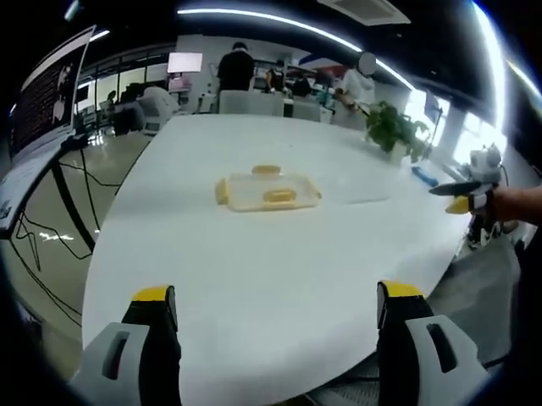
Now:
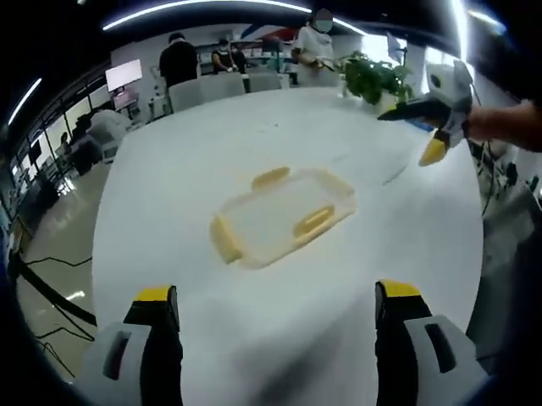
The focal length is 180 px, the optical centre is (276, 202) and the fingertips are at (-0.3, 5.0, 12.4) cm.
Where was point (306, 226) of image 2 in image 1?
[272, 197]
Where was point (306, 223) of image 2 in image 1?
[273, 195]
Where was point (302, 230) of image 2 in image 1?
[269, 198]
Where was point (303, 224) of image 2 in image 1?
[270, 194]
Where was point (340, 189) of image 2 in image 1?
[311, 192]
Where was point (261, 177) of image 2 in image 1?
[259, 166]
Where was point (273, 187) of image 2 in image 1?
[266, 177]
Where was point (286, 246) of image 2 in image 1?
[256, 205]
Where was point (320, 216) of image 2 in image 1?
[283, 195]
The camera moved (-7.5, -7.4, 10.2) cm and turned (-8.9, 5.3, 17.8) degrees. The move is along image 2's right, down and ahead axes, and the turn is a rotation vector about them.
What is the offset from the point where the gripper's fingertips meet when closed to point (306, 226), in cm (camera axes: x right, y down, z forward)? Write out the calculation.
Match in image 1: (272, 197)
Lens distortion: small
Corrected for the turn = (272, 197) rotated by (8.9, -5.3, -17.8) degrees = (250, 173)
Parallax in x = 250 - 306 = -56 px
Pixels from centre = 250 - 276 = -26 px
Depth = (focal length * move right - pixels from centre * move ahead) / parallax = (180 * (-7.5) - (-26) * 10.2) / (-56) = (-1350 - (-265.2)) / (-56) = -1084.8 / (-56) = 19.4 cm
Right of the camera = (x - centre x) * depth / focal length = (306 - 276) * 19.4 / 180 = 3.2 cm
Down from the camera = (y - centre y) * depth / focal length = (226 - 202) * 19.4 / 180 = 2.6 cm
Offset = (right, down, depth) - fingertips = (3.2, 2.6, 19.4) - (-0.3, 5.0, 12.4) = (3.5, -2.4, 7.0) cm
Is that point where the fingertips would close? no
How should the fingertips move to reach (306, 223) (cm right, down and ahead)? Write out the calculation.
Match in image 1: (273, 195)
Lens distortion: small
Corrected for the turn = (273, 195) rotated by (8.9, -5.3, -17.8) degrees = (250, 171)
Parallax in x = 250 - 306 = -56 px
Pixels from centre = 250 - 276 = -26 px
Depth = (focal length * move right - pixels from centre * move ahead) / parallax = (180 * (-7.5) - (-26) * 10.2) / (-56) = (-1350 - (-265.2)) / (-56) = -1084.8 / (-56) = 19.4 cm
Right of the camera = (x - centre x) * depth / focal length = (306 - 276) * 19.4 / 180 = 3.2 cm
Down from the camera = (y - centre y) * depth / focal length = (223 - 202) * 19.4 / 180 = 2.3 cm
Offset = (right, down, depth) - fingertips = (3.2, 2.3, 19.4) - (-0.3, 5.0, 12.4) = (3.5, -2.7, 7.0) cm
Is that point where the fingertips would close? no
